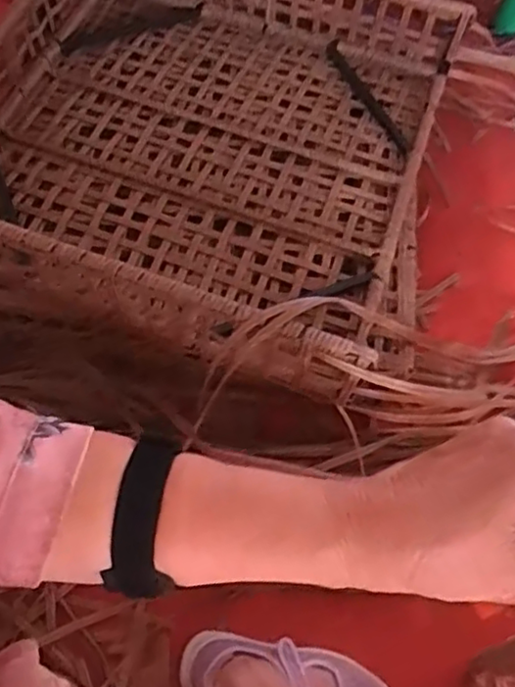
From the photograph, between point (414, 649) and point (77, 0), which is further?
point (77, 0)

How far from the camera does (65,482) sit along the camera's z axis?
29.0 centimetres

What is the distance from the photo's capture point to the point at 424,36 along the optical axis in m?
0.997

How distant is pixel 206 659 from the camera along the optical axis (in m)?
0.712

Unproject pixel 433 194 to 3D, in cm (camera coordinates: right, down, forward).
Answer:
(29.1, -25.0, 110.0)

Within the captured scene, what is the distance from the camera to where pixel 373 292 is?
84.0 cm

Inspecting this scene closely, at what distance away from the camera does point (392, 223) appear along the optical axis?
0.883 metres

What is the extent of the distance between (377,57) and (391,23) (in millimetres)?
53

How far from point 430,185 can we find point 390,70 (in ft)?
0.659

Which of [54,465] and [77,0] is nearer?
[54,465]

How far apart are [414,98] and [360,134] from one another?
12.6 cm

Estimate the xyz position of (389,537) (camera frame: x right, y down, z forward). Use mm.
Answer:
(54, 80, 273)

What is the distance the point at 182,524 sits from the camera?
0.295 m

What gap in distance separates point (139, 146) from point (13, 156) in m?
0.170

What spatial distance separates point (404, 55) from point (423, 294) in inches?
14.77

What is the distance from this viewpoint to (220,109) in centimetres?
93.2

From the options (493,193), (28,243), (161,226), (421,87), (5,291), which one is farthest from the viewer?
(493,193)

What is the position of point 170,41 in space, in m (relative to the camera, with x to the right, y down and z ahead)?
(-0.131, -0.456, 0.955)

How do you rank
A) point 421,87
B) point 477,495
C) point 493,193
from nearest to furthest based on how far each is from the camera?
point 477,495 → point 421,87 → point 493,193

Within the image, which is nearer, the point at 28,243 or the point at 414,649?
the point at 28,243

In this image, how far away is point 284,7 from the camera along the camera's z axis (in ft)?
3.245

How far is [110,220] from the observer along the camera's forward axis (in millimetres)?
831

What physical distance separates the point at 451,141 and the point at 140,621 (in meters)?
0.937
